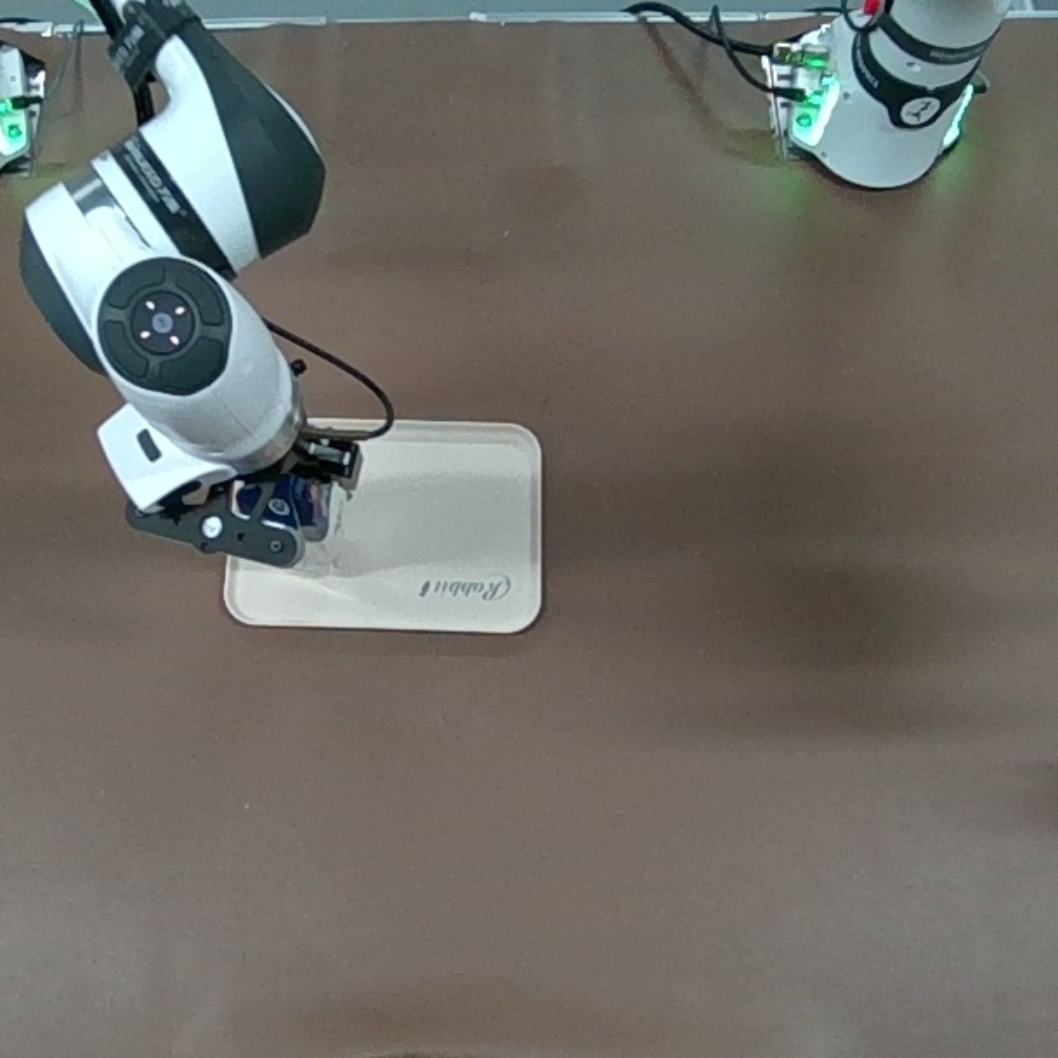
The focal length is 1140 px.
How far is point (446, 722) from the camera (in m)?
1.065
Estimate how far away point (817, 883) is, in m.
1.008
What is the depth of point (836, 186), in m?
1.272
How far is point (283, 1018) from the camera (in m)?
0.977
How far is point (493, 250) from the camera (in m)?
1.235
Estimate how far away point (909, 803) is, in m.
1.032
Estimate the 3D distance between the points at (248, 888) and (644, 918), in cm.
35.0
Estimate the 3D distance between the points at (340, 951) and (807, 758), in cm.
45.5
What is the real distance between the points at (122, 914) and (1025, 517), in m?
0.942
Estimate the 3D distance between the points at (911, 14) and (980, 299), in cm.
30.9
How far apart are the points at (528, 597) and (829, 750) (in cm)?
30.8
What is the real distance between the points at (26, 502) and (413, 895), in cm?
54.5
